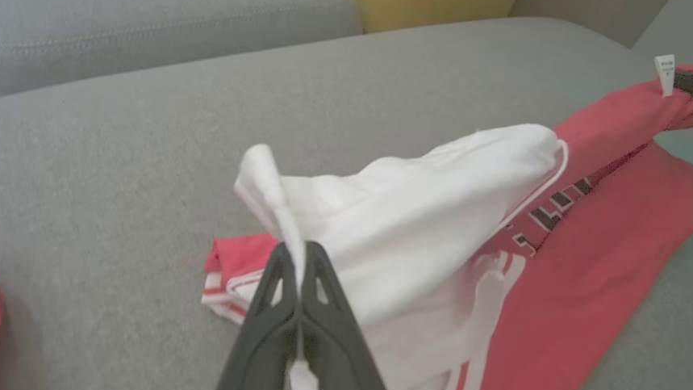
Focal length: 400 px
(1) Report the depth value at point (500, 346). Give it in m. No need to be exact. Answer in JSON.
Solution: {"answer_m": 0.22}
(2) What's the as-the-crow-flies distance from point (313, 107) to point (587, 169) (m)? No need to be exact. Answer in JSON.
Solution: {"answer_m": 0.20}
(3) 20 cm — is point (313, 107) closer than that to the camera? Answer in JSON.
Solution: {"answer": false}
